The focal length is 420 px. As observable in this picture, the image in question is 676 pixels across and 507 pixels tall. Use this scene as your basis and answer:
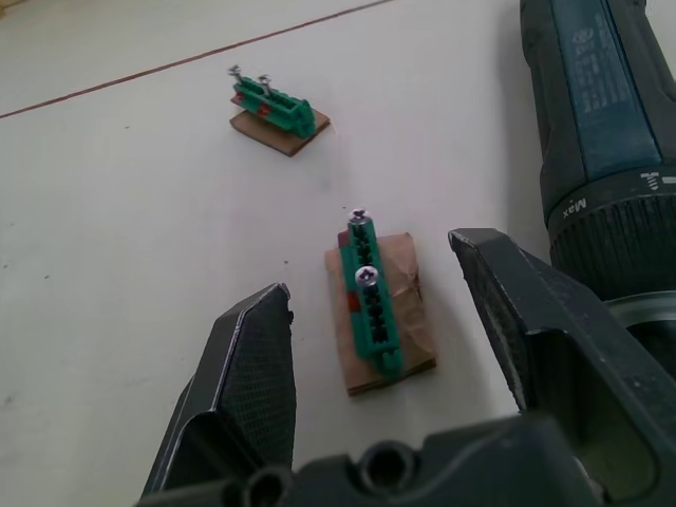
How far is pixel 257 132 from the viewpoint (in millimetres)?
161

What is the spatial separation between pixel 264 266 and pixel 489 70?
129 mm

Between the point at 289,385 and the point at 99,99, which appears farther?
the point at 99,99

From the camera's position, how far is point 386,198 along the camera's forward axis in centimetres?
14.0

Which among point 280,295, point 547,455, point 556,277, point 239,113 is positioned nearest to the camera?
point 547,455

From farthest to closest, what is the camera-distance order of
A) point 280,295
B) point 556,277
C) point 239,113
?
point 239,113
point 280,295
point 556,277

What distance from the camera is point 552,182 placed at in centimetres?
11.8

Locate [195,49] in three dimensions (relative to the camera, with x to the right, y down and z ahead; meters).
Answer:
(-0.068, -0.096, 0.195)

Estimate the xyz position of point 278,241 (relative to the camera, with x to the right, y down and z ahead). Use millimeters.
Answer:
(-20, -3, 133)

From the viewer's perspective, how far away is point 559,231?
106 millimetres

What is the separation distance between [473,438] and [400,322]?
5.4 centimetres

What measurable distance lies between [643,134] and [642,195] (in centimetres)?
2.4

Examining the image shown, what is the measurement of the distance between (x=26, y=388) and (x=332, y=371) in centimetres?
9.1

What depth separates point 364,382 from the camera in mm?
103

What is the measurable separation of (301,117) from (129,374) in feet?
0.343

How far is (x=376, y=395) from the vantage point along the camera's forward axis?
104 millimetres

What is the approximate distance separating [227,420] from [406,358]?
0.053m

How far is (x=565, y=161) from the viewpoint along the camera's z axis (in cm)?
11.7

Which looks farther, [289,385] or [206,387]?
[289,385]

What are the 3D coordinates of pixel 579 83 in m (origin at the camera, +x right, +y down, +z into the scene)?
(0.076, -0.053, 0.129)

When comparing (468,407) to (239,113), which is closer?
(468,407)

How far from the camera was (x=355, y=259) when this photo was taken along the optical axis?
0.110 m

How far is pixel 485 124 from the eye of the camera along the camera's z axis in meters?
0.157
